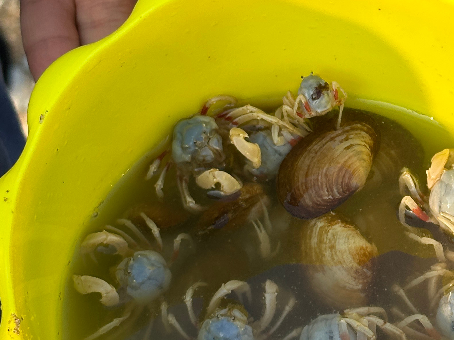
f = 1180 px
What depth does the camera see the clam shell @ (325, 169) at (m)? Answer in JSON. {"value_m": 0.333}
